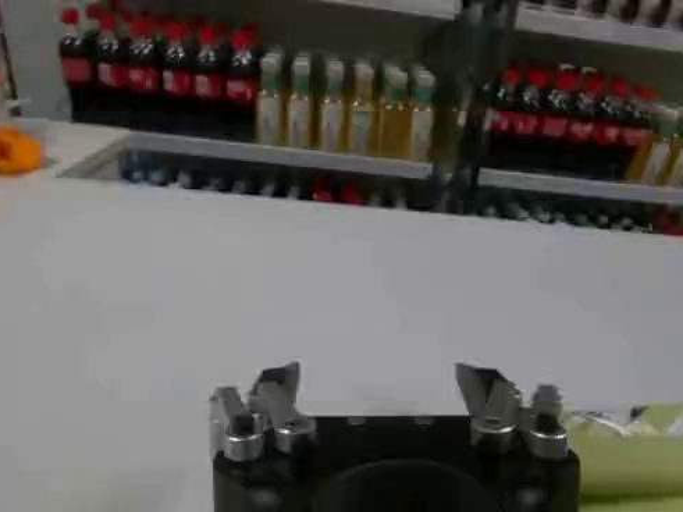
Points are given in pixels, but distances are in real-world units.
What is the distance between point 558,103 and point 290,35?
28.13 inches

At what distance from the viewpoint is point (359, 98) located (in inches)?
41.87

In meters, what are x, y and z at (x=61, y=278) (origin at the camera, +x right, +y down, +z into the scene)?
(-0.239, 0.020, 0.396)

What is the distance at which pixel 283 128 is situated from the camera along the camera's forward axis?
1.084 m

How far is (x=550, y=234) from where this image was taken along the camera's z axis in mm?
622

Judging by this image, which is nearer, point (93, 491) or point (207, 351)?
point (93, 491)

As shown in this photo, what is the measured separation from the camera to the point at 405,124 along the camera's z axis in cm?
109.0

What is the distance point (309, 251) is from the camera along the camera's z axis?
49.4cm

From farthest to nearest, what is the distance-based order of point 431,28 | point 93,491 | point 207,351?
point 431,28 > point 207,351 > point 93,491

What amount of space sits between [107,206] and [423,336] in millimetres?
389

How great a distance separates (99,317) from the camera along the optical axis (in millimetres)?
354

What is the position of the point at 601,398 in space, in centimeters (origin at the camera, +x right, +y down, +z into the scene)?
(19.6, 10.7, 33.7)

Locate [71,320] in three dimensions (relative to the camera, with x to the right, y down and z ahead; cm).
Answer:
(-20.3, 4.9, 34.9)

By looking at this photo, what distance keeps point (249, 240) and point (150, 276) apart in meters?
0.116

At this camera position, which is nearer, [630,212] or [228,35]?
[228,35]

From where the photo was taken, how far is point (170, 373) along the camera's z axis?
312mm

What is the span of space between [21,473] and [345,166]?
3.069 ft

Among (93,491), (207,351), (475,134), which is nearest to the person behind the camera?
(93,491)

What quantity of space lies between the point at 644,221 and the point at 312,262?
4.123 feet

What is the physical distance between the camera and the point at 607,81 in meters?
1.094

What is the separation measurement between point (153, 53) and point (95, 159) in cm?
41.3

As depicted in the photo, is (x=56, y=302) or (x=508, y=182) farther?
(x=508, y=182)

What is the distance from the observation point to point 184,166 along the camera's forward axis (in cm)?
127.6
